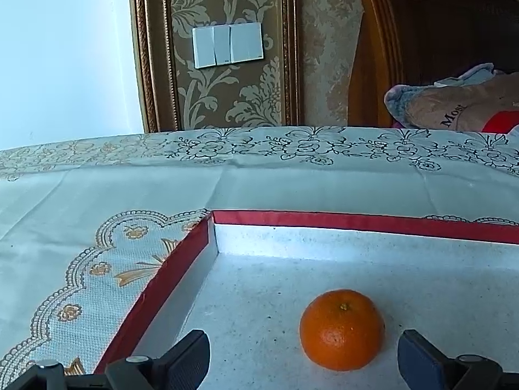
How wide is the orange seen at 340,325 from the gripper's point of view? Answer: 4.2 centimeters or so.
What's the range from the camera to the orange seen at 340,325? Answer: About 19.3 centimeters from the camera.
